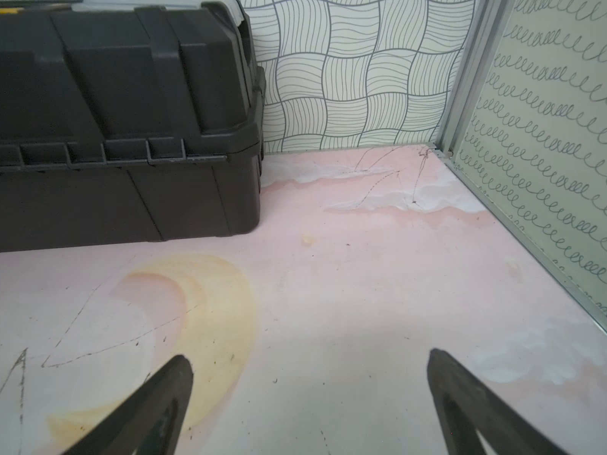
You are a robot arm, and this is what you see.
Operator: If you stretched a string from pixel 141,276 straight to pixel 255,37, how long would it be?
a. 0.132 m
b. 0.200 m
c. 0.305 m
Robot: c. 0.305 m
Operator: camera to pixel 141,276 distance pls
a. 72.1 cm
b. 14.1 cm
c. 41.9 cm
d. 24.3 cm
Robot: d. 24.3 cm
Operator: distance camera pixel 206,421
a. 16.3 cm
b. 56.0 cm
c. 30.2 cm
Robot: a. 16.3 cm
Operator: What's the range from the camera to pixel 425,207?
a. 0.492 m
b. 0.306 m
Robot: b. 0.306 m
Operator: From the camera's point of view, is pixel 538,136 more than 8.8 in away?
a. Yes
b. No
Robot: a. Yes
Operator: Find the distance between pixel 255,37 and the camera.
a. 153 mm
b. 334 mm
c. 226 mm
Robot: b. 334 mm
